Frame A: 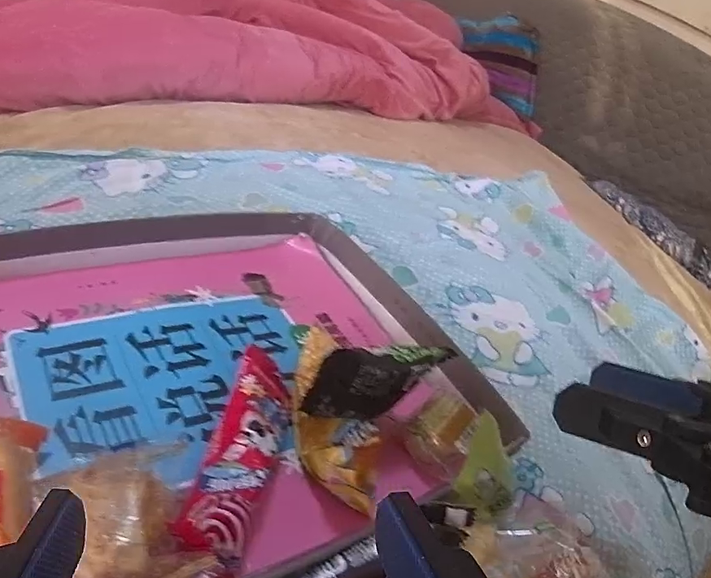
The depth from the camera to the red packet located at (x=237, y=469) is 7.1 inches.
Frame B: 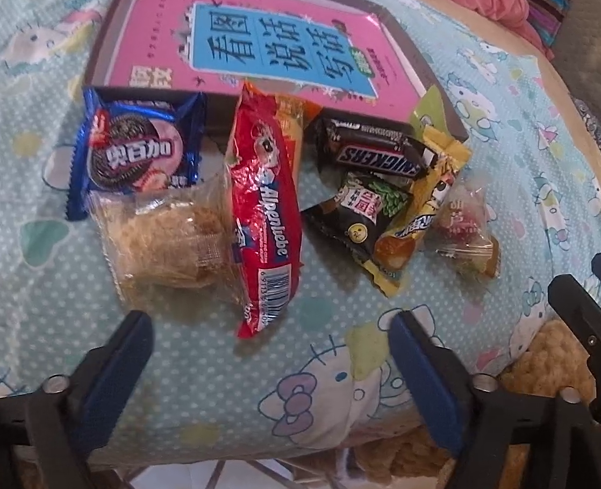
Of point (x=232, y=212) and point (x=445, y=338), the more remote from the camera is point (x=445, y=338).
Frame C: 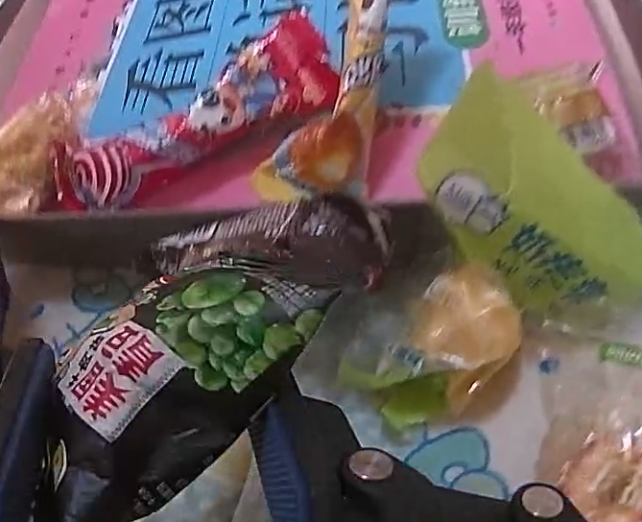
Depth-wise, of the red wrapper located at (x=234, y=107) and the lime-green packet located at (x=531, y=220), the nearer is the lime-green packet.
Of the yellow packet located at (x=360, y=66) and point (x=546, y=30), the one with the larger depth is point (x=546, y=30).
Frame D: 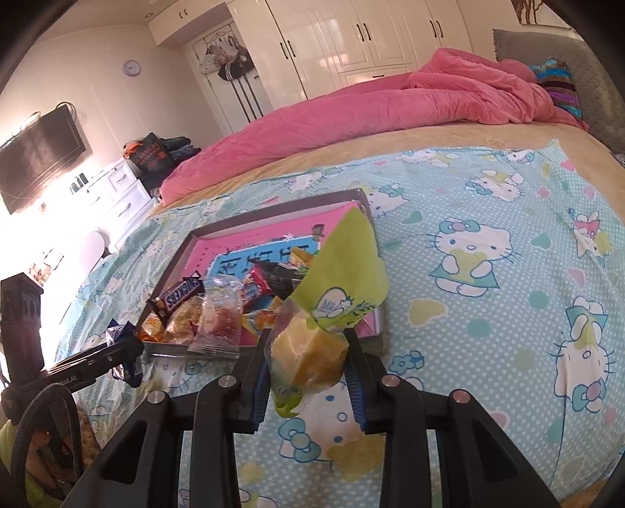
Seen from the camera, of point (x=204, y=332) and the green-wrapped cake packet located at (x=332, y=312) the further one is point (x=204, y=332).
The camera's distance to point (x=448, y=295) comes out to 7.6 inches.
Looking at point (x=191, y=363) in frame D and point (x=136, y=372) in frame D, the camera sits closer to point (x=136, y=372) in frame D.
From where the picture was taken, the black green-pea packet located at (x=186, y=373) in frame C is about 3.6 inches away.
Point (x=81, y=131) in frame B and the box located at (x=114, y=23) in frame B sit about 4.7 inches from each other.
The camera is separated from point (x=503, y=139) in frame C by 5.3 inches.
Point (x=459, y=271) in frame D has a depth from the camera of 8.0 inches.
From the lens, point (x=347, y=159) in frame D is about 18.0 inches away.
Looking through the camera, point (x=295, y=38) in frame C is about 8.1 inches away.
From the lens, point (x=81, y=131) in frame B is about 5.5 inches away.
